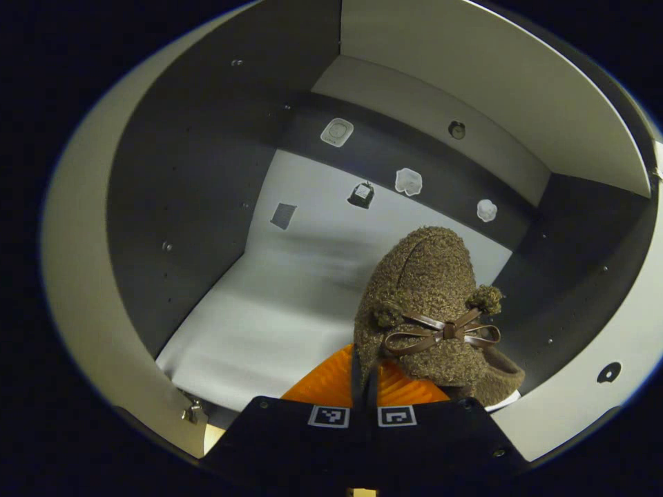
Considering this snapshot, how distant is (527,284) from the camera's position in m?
0.263

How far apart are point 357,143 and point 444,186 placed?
12.9 centimetres

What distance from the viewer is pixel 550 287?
213 mm

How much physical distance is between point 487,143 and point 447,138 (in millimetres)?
63

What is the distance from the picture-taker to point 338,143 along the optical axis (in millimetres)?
237

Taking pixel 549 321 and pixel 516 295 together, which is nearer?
pixel 549 321

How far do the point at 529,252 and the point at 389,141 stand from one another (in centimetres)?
32.6

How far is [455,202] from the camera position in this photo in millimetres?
263

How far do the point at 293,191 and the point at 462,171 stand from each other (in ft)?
0.736

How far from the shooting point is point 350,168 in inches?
9.84

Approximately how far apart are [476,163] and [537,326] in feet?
0.986

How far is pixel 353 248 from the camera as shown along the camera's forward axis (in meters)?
0.302

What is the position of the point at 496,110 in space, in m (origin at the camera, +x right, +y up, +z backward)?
(0.214, 0.222, -0.181)

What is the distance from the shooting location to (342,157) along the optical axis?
24.5cm

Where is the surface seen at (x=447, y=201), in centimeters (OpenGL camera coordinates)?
(15.5, 7.3, -26.2)

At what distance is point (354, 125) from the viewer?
22.5cm

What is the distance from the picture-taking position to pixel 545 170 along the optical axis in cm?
20.8

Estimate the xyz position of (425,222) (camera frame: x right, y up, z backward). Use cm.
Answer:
(12.6, 4.1, -27.7)

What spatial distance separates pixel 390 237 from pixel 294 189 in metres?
0.146
